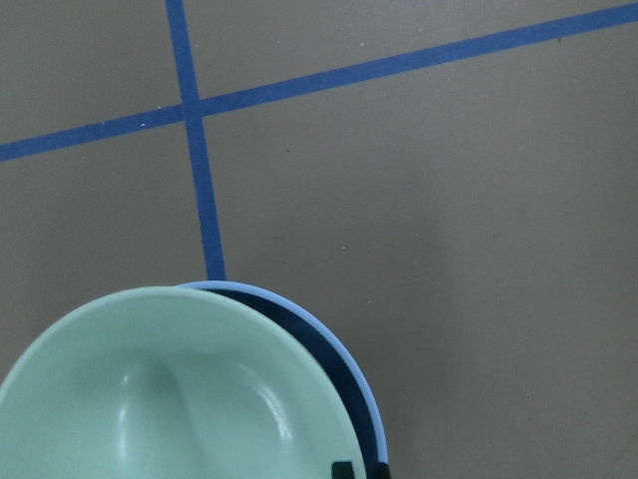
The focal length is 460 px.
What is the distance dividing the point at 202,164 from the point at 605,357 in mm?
228

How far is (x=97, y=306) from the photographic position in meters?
0.169

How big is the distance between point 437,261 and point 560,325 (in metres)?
0.067

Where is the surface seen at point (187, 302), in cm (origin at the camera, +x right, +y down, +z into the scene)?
(-5.0, 2.5, 17.4)

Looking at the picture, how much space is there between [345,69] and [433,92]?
0.049 meters

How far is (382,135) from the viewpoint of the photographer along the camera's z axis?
9.63 inches

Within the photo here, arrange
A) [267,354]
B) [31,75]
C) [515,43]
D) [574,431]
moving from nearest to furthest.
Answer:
[267,354], [574,431], [515,43], [31,75]

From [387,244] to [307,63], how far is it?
0.357 feet

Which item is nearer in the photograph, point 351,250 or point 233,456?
point 233,456

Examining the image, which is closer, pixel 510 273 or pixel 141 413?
pixel 141 413

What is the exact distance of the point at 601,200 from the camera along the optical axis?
230mm

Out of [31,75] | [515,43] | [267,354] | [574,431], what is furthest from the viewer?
[31,75]

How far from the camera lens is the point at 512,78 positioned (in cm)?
24.1

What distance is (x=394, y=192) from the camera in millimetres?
241

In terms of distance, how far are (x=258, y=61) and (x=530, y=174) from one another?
0.157 metres

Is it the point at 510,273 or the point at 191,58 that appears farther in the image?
the point at 191,58

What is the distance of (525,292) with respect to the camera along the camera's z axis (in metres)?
0.229

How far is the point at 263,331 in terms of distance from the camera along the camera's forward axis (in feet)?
0.575

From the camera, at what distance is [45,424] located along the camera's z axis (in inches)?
6.93

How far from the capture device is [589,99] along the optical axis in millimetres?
236

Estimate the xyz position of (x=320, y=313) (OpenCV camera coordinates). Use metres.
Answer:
(0.001, 0.039, 0.238)

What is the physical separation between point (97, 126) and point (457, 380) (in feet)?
0.782

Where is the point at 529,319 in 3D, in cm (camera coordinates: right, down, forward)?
(10.4, 4.1, 22.8)
